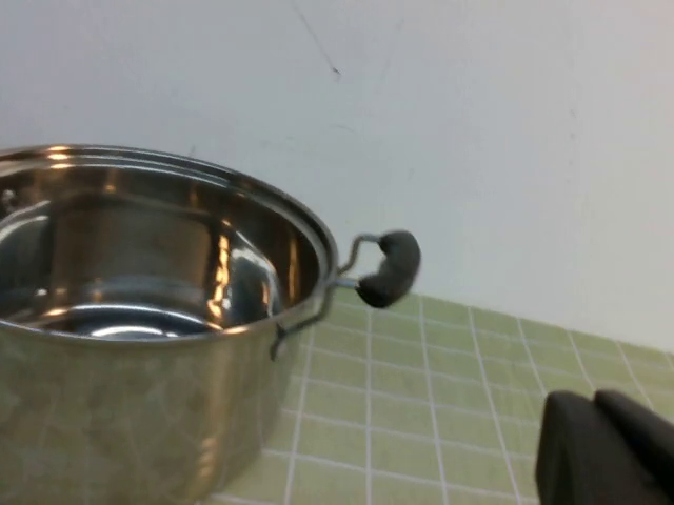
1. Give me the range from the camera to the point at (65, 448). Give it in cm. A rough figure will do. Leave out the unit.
29
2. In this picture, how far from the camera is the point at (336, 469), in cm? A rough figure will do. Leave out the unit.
40
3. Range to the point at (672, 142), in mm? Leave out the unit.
528
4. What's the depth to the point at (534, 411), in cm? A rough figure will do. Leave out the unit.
50
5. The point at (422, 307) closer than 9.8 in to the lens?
No.
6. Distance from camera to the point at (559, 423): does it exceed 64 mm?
Yes.
